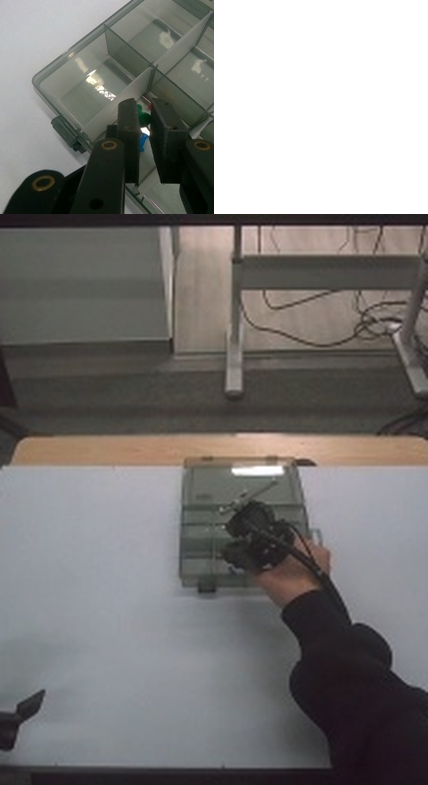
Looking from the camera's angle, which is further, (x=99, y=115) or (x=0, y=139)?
(x=0, y=139)

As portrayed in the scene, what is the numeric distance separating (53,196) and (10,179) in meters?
0.12

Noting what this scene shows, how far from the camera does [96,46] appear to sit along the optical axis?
15.2cm

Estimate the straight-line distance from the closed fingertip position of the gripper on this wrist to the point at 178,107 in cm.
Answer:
4.2

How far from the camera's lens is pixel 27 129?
0.534 feet

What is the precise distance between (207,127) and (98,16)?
14.5cm

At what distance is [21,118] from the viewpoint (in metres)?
0.17

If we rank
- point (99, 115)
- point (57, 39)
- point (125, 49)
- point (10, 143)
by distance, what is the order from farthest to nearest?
point (57, 39)
point (10, 143)
point (125, 49)
point (99, 115)

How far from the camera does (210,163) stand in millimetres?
58

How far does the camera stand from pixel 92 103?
0.536ft

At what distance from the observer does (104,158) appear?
66 mm

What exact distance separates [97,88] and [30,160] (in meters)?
0.08

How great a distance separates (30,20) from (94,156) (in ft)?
0.59

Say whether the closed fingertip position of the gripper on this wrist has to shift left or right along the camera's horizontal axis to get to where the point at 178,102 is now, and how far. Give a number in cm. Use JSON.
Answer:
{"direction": "right", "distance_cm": 3.0}

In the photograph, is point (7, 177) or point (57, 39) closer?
point (7, 177)

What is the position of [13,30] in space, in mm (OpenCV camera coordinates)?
(-89, -74, 196)

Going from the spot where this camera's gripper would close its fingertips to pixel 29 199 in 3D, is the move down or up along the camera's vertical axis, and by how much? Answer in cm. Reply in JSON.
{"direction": "down", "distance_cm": 1.6}

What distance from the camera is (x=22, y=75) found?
179 mm

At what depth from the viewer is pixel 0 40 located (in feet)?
0.64

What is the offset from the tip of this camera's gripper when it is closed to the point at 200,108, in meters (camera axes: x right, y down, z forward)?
(0.037, -0.008, 0.002)

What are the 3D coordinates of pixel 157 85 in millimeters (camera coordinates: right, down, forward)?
(37, -16, 139)

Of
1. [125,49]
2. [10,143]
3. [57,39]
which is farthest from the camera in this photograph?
[57,39]

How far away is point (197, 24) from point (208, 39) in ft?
0.16

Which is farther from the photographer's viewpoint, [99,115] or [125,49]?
[125,49]

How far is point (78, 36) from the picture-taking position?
0.613ft

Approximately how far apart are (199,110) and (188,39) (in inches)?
2.25

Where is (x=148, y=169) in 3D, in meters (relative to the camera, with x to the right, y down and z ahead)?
(0.031, 0.047, 0.143)
